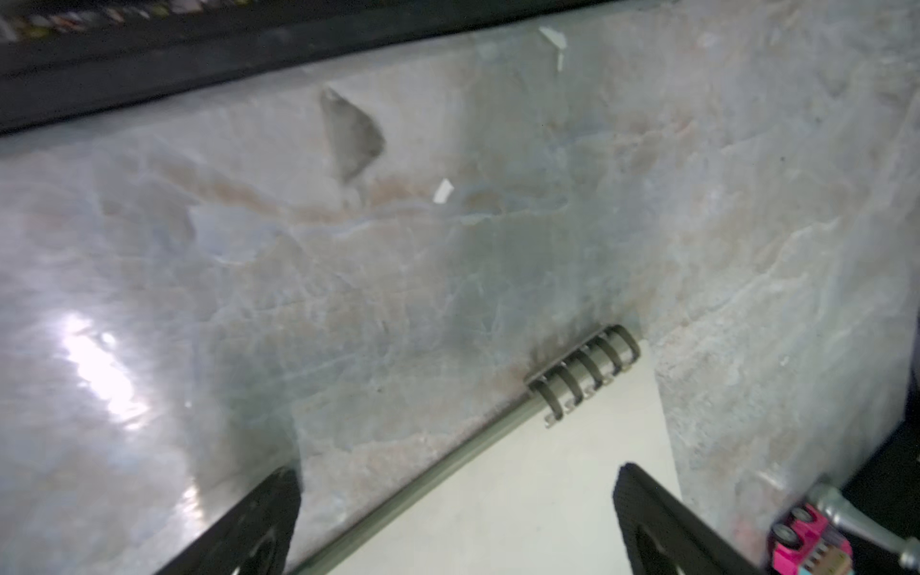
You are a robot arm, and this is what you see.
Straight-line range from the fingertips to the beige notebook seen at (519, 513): 6.1 cm.
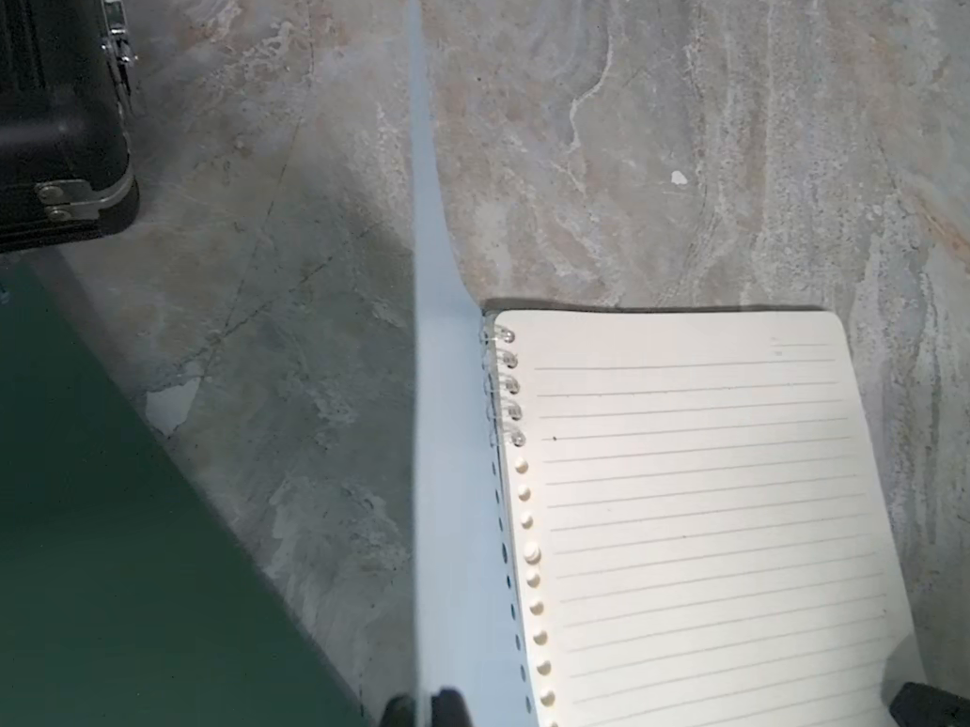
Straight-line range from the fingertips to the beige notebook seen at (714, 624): 19.6 cm.
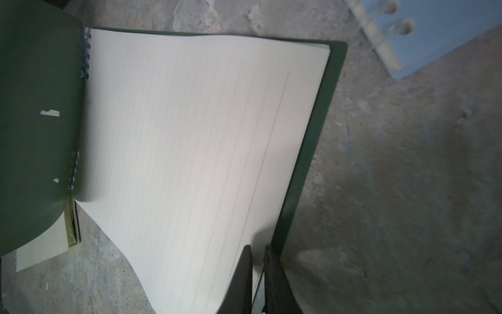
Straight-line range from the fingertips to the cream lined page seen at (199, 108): 9.1 cm.
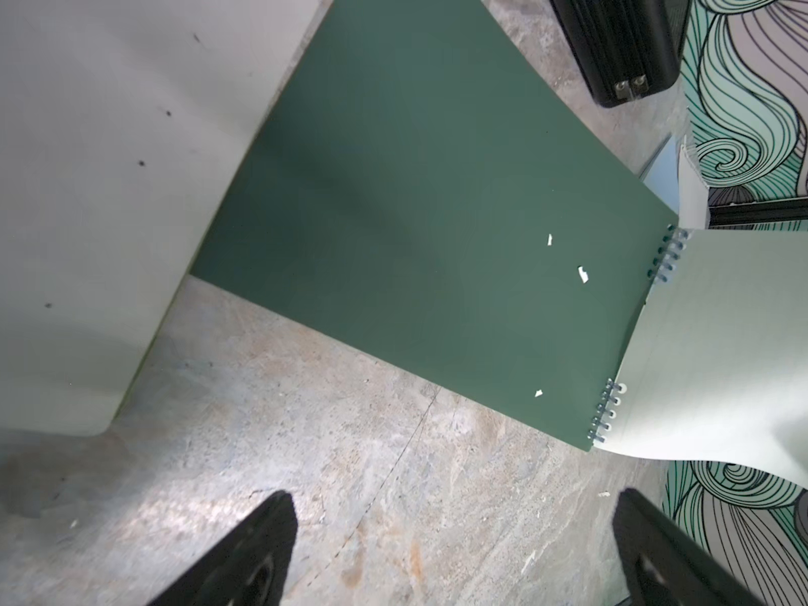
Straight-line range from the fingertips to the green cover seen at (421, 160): 14.0 cm.
